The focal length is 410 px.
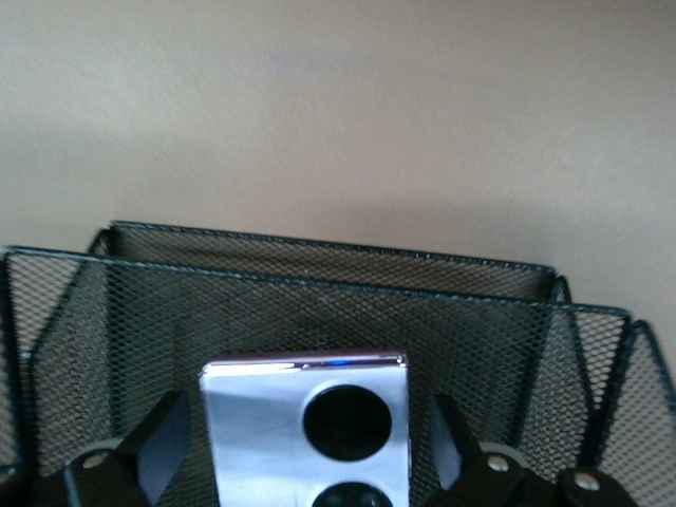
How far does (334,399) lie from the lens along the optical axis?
0.471 ft

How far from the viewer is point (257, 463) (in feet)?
0.489

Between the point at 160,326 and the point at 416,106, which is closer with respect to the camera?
the point at 416,106

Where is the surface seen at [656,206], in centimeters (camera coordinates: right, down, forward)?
(16.6, -2.6, 21.2)

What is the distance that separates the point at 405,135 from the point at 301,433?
5.75 inches

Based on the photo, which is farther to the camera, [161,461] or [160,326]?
[160,326]

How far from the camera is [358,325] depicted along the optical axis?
227mm

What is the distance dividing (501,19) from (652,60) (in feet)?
0.252

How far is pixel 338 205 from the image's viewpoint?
21.5 cm

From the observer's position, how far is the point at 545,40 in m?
0.196

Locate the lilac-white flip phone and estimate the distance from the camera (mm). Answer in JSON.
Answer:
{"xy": [312, 428], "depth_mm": 146}

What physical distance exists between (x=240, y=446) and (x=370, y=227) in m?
0.121

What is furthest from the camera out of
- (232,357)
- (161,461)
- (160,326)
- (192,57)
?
(160,326)

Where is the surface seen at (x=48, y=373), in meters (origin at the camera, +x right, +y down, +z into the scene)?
(-0.129, 0.052, 0.179)

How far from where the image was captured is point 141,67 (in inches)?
7.92

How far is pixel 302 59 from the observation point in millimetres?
199

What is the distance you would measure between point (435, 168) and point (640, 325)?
0.112 meters

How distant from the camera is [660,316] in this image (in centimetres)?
22.5
